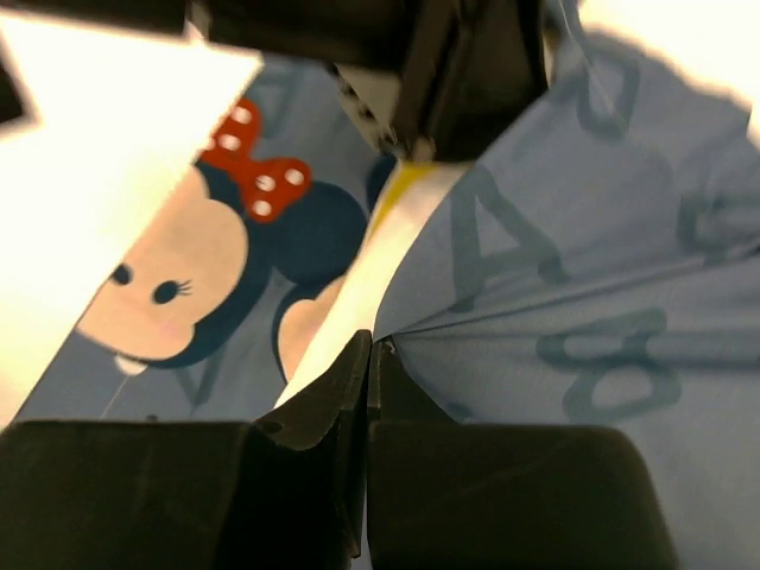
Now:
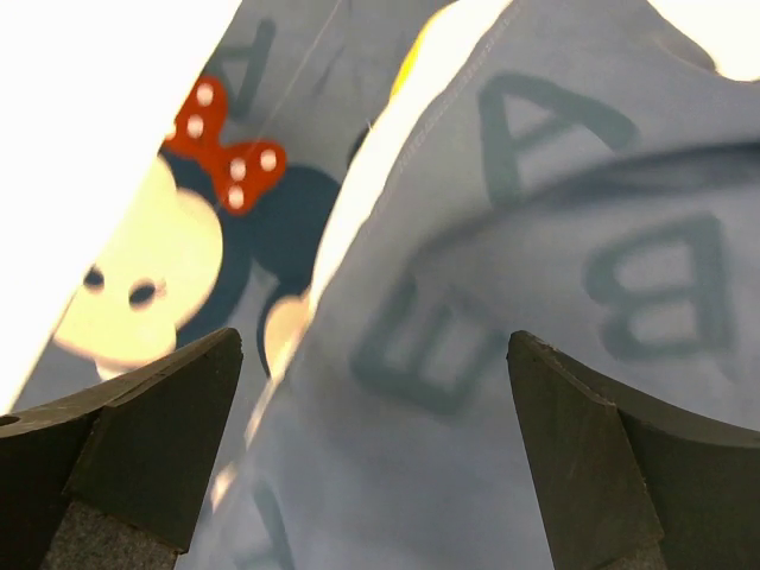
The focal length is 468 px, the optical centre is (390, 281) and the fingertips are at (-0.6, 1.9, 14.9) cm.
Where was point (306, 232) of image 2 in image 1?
[323, 243]
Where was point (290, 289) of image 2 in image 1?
[306, 292]
